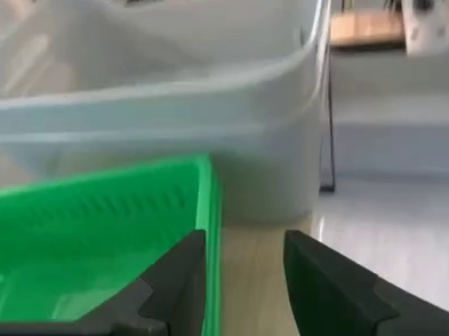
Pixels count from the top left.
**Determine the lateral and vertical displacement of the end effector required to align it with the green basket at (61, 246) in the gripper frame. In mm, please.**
left: 100 millimetres and down: 56 millimetres

